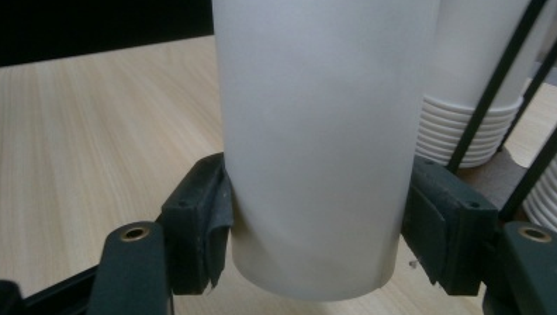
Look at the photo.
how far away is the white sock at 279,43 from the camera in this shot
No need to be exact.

I'd need a view that shows the white sock, and this one doesn't.

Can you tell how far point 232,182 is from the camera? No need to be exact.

around 8 cm

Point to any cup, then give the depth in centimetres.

318,132, 6 cm

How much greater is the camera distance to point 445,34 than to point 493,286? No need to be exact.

around 11 cm

